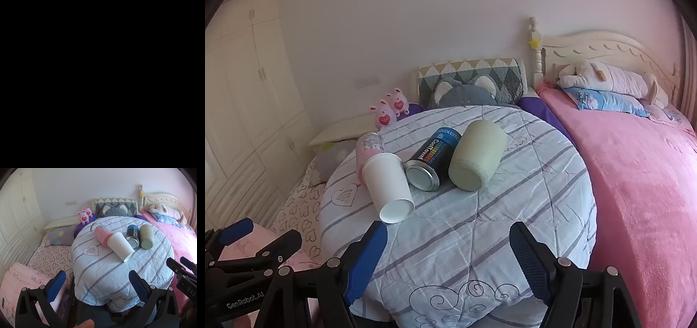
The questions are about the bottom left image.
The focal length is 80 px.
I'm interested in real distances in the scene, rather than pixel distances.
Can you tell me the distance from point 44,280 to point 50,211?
5.305 feet

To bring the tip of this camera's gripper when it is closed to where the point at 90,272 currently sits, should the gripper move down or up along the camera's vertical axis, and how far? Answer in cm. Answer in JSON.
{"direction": "down", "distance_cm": 4.4}

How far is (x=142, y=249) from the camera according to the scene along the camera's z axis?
0.285 metres

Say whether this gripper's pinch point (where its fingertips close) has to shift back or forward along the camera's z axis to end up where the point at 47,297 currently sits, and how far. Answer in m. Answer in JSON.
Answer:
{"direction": "back", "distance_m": 0.077}

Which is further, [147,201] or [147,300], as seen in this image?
[147,201]

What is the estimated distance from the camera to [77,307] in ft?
2.188

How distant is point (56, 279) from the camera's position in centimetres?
8.0

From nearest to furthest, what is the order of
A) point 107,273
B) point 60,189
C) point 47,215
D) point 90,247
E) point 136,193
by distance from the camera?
point 107,273, point 90,247, point 136,193, point 60,189, point 47,215

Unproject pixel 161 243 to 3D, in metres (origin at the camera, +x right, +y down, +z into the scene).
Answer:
(0.338, -0.031, 0.292)

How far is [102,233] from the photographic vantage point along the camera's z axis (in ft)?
0.964

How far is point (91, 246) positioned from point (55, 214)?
5.477 feet

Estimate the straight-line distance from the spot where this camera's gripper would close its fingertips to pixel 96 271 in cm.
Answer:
11.9

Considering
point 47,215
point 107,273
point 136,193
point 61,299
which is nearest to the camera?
point 107,273

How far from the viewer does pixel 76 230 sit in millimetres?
763

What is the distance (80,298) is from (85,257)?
19.5cm

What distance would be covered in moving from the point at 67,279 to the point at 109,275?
611 millimetres

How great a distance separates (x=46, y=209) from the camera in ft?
4.454

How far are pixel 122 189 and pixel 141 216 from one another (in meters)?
0.583

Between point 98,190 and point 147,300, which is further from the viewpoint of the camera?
point 98,190

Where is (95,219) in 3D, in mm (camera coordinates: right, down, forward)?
(-24, -402, 987)

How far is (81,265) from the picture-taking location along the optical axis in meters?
0.274

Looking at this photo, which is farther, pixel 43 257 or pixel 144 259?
pixel 43 257

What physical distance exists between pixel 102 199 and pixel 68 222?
708 mm

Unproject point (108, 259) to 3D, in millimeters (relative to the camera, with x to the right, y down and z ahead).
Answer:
(43, 37, 270)

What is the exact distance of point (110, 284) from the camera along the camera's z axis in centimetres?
20.9

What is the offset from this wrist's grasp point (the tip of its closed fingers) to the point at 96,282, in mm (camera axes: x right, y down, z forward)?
(-1, 72, 97)

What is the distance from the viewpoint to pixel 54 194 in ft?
3.635
